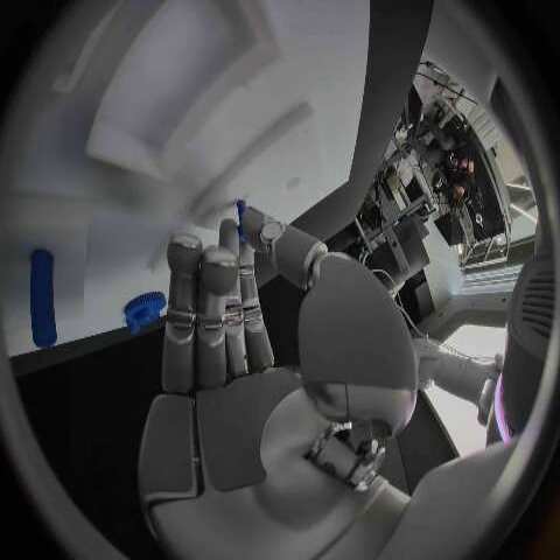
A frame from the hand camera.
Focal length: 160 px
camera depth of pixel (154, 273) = 6in
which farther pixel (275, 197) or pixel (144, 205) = pixel (275, 197)
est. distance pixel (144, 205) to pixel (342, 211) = 15in
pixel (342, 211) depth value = 14in
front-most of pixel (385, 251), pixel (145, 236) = pixel (145, 236)
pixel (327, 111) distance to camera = 3in
